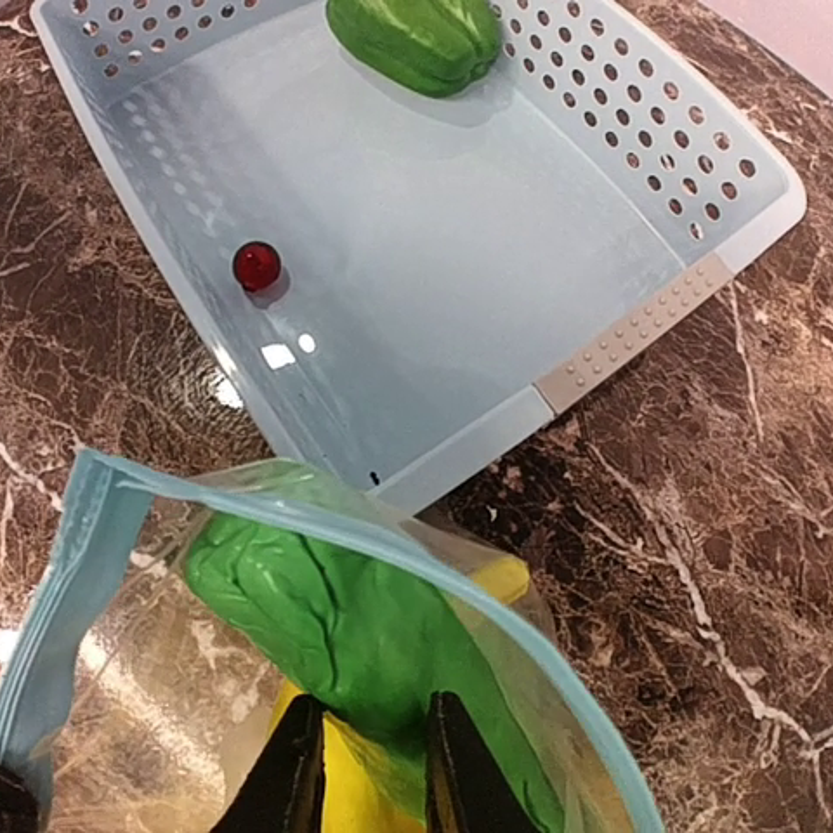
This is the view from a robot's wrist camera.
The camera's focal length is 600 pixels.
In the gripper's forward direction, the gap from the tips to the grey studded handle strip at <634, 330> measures 88 mm.
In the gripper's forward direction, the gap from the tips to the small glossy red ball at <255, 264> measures 176 mm.
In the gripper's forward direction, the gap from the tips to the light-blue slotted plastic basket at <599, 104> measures 214 mm.
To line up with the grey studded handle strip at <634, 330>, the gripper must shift right.
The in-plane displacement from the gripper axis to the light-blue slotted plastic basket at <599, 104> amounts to 103 mm right and 116 mm up.
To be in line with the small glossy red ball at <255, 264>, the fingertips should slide 50 mm left.
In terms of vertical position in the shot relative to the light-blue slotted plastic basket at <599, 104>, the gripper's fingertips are further down.
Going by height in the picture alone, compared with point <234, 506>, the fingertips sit lower.
